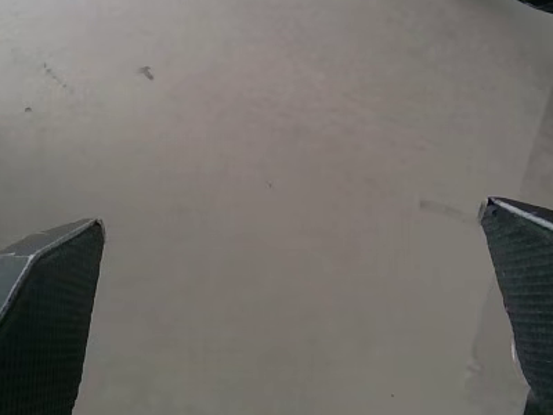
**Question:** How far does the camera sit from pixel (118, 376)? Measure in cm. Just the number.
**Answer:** 14.0

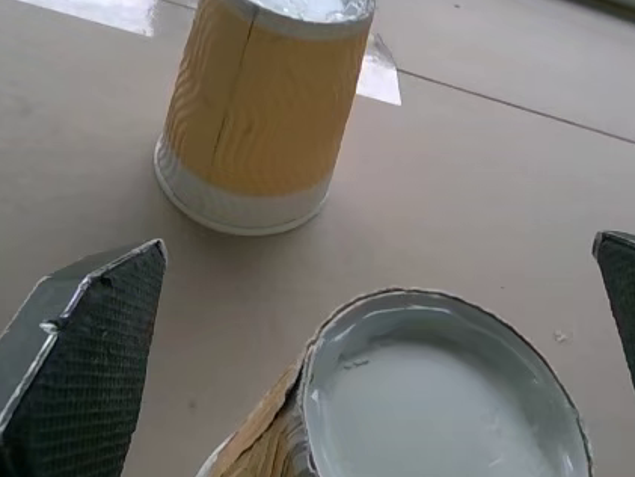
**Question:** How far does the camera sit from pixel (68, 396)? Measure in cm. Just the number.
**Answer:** 7.0

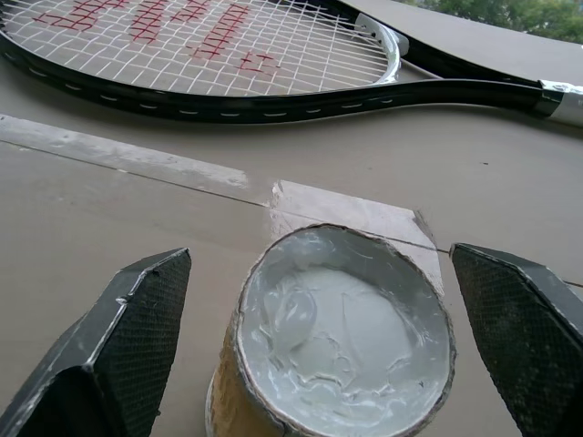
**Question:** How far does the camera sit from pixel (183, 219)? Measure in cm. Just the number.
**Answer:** 18.1

